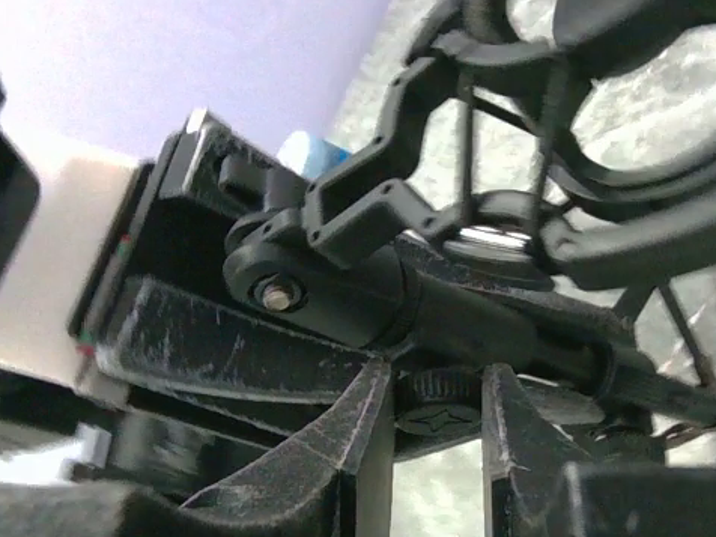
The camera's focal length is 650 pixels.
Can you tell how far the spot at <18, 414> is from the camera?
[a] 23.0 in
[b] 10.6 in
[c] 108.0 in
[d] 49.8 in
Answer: b
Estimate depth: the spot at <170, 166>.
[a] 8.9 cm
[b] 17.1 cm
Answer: b
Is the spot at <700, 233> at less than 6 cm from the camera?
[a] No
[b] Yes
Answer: a
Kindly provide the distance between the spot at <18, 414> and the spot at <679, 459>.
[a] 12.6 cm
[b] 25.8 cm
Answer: b
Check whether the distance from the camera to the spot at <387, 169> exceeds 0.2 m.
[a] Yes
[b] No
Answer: b
